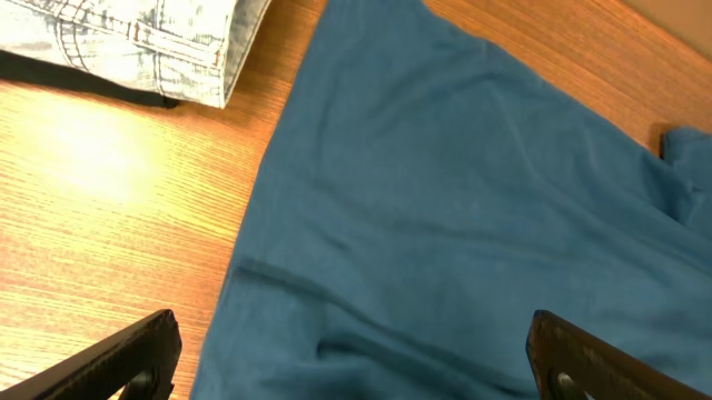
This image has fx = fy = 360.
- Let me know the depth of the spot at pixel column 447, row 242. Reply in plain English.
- The camera sees the spot at pixel column 447, row 242 at a depth of 13.1 inches.
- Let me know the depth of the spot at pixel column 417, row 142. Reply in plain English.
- The camera sees the spot at pixel column 417, row 142 at a depth of 12.9 inches.
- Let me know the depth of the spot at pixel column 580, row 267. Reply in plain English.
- The camera sees the spot at pixel column 580, row 267 at a depth of 14.8 inches.
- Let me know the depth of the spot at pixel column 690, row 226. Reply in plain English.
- The camera sees the spot at pixel column 690, row 226 at a depth of 16.6 inches.
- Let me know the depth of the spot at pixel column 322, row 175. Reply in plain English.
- The camera sees the spot at pixel column 322, row 175 at a depth of 11.9 inches.
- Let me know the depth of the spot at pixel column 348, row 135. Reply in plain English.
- The camera sees the spot at pixel column 348, row 135 at a depth of 12.2 inches.
